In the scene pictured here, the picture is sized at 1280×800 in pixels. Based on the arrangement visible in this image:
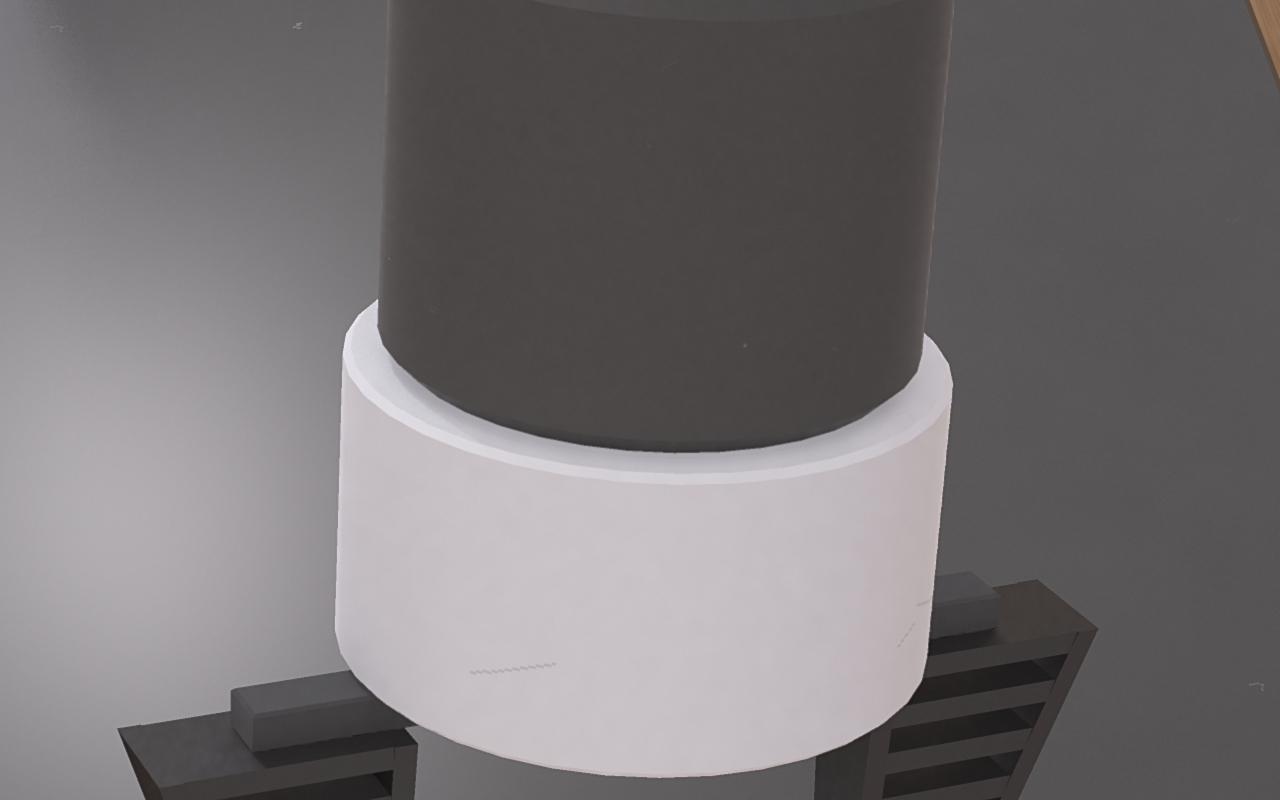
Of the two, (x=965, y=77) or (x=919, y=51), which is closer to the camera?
(x=919, y=51)

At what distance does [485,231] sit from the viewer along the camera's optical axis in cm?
48.7

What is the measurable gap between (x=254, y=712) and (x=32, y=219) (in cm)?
33.4

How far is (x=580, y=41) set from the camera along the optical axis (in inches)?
18.53

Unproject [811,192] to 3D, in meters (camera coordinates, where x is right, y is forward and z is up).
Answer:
(0.022, 0.482, 0.026)

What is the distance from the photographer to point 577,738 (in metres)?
0.502

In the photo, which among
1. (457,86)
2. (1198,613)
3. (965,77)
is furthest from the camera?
(965,77)

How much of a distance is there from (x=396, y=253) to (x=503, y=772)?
0.263 m

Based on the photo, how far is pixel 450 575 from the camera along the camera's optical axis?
19.73 inches

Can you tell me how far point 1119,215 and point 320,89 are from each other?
179mm

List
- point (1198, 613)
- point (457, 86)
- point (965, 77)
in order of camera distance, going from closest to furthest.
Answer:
point (457, 86)
point (1198, 613)
point (965, 77)

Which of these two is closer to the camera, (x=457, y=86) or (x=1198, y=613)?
(x=457, y=86)

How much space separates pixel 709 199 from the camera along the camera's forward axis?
47.7 centimetres

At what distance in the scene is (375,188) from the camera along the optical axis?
0.834 metres

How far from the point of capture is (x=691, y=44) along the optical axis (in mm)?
469

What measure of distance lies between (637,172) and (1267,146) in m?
0.394

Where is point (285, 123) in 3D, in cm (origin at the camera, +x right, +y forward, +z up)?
(-7.9, 84.5, 6.1)

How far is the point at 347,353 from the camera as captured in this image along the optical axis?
1.706 feet

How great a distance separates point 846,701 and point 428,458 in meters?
0.066

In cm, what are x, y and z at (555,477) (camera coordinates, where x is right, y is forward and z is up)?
(-1.1, 48.9, -1.0)

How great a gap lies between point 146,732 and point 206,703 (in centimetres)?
23.9

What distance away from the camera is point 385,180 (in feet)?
1.666

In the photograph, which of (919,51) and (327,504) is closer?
(919,51)
